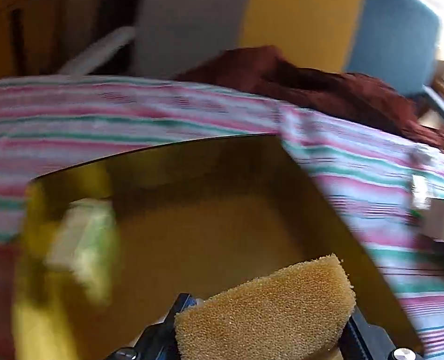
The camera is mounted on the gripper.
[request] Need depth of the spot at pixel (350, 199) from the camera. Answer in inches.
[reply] The spot at pixel (350, 199) lies at roughly 13.0in from the camera.
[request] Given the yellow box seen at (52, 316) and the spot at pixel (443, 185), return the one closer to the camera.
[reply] Looking at the yellow box seen at (52, 316) and the spot at pixel (443, 185), the camera sits closer to the yellow box seen at (52, 316).
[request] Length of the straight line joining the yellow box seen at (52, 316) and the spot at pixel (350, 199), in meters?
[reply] The Euclidean distance from the yellow box seen at (52, 316) to the spot at pixel (350, 199) measures 0.348m.
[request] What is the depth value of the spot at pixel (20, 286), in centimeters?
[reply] From the lens, the spot at pixel (20, 286) is about 16.4cm away.
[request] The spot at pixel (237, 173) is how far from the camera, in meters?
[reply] From where the picture was taken, the spot at pixel (237, 173) is about 0.338m away.
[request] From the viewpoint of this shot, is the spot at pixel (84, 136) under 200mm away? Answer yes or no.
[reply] No
